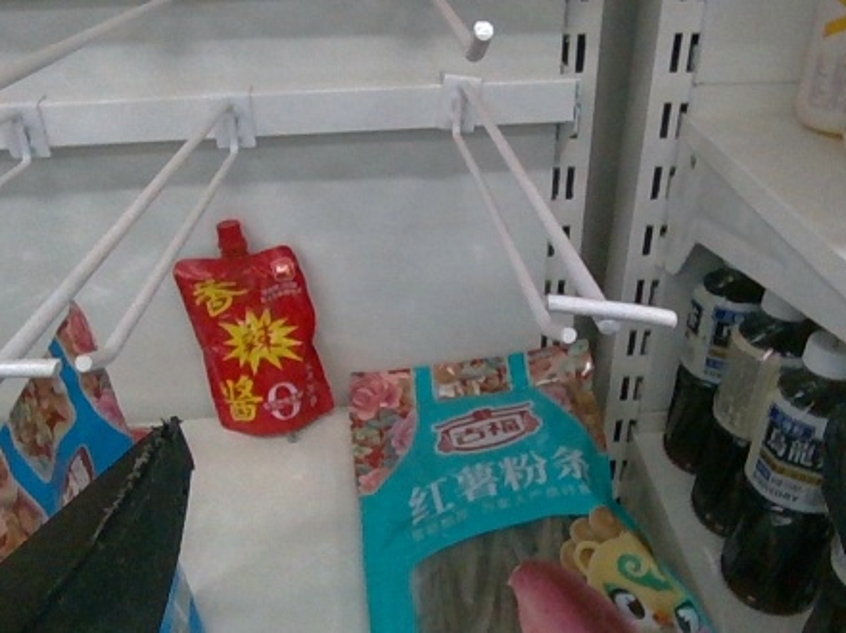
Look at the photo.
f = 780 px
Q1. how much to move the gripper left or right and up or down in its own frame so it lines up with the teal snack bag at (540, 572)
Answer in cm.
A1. It's 5.4 centimeters right and 29.5 centimeters down.

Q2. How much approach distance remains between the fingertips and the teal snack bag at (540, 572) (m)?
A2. Close to 0.222 meters.

